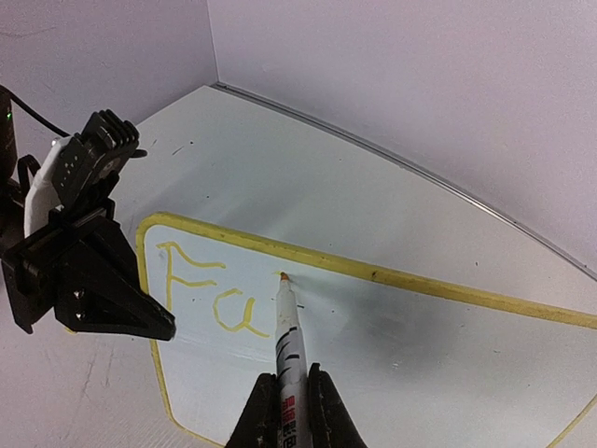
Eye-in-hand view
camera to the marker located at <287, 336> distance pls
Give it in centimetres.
about 10.7cm
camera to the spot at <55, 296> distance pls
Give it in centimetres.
about 16.2cm
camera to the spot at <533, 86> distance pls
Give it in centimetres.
about 30.5cm
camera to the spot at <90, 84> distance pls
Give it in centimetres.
about 48.1cm
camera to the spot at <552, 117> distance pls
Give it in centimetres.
about 30.7cm
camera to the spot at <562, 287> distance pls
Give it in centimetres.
about 34.1cm
